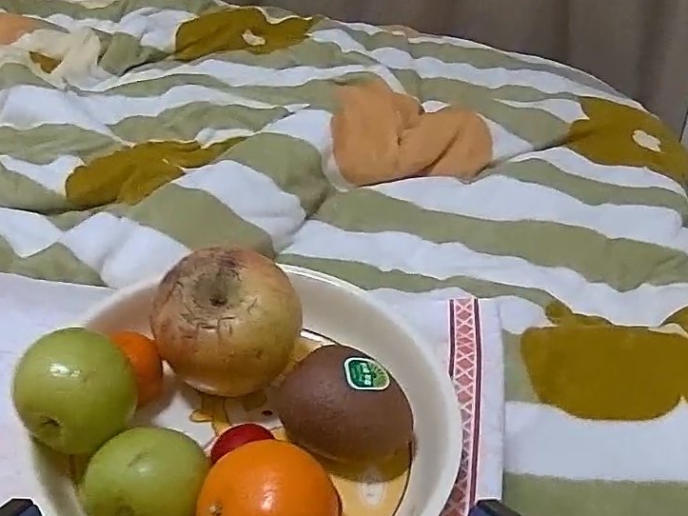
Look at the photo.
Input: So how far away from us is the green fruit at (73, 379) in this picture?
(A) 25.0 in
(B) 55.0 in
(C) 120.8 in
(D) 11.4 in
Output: (D)
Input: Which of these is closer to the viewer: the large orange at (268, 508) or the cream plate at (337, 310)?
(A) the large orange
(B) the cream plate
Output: (A)
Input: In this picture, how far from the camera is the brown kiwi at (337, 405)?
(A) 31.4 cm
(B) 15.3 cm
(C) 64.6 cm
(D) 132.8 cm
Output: (A)
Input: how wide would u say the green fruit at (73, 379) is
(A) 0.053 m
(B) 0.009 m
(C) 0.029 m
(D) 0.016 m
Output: (A)
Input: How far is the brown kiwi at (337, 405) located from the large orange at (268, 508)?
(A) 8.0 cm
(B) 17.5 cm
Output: (A)
